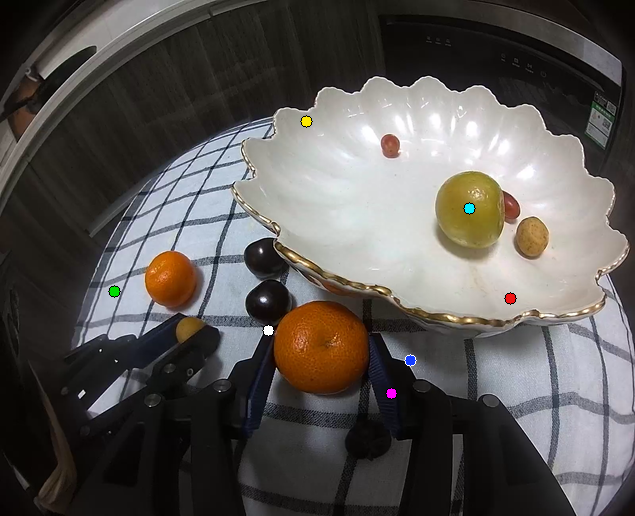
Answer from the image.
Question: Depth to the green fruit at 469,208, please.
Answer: Approximately 112 millimetres.

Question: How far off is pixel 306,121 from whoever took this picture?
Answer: It's roughly 200 millimetres from the lens.

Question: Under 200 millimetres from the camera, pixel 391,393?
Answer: Yes

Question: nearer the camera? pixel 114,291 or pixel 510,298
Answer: The nearer one is pixel 510,298.

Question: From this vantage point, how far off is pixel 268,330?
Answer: 148 millimetres.

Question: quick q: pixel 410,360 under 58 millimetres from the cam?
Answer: No

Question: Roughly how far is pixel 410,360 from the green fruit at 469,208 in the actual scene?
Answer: Approximately 88 millimetres.

